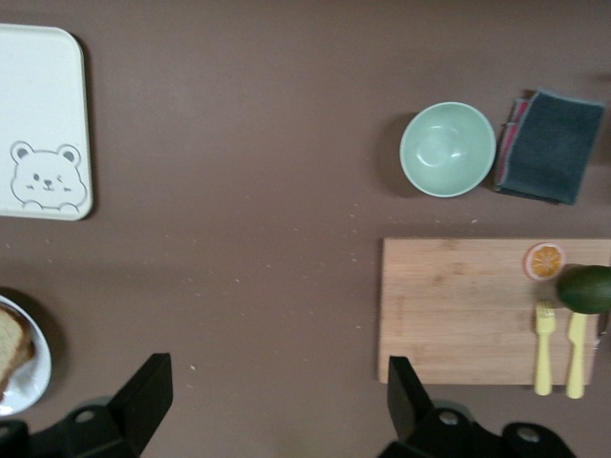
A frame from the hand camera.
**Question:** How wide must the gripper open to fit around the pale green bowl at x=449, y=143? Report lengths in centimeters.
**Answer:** 11.7 centimeters

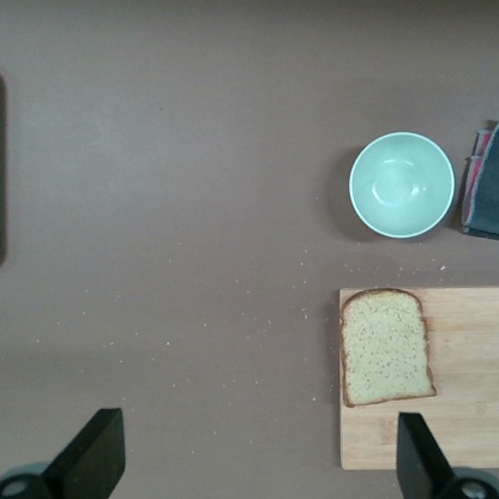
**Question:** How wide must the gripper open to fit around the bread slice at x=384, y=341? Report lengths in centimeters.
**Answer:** 10.8 centimeters

